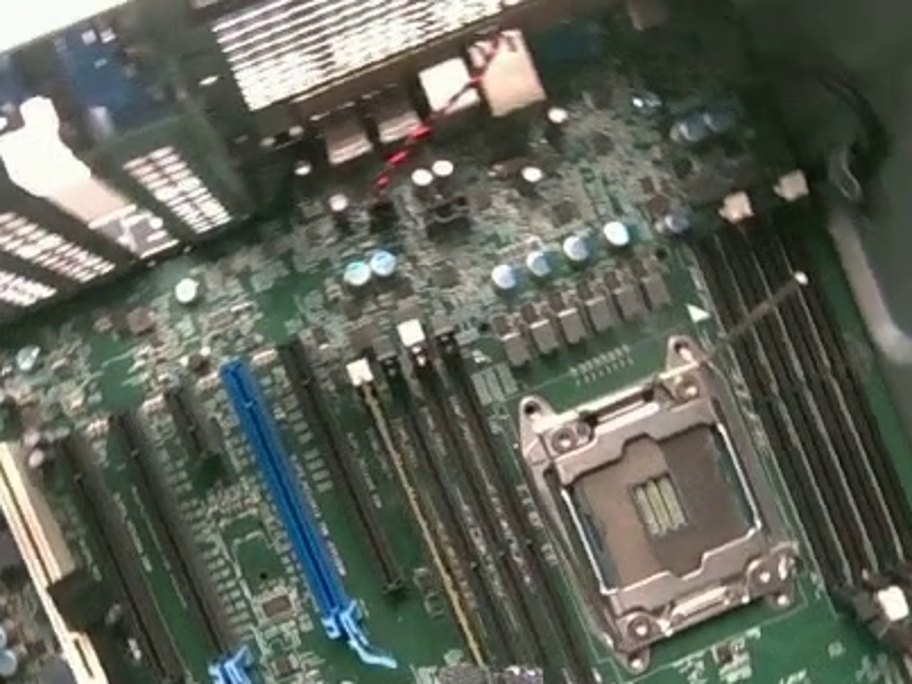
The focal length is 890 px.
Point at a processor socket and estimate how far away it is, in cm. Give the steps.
Position in the image: (657, 499)
Opposite edges: (611, 394), (711, 615)
Apparent size = √((711 − 611)² + (615 − 394)²) = 243 px
Actual size ≈ 8.3 cm
Distance from the camera = focal length × actual size / apparent size = 890 × 8.3 / 243 = 30.4 cm
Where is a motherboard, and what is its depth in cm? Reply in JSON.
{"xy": [532, 397], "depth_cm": 30.5}
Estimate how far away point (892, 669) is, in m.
0.314
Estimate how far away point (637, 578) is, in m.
0.306
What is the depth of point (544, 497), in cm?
30.6
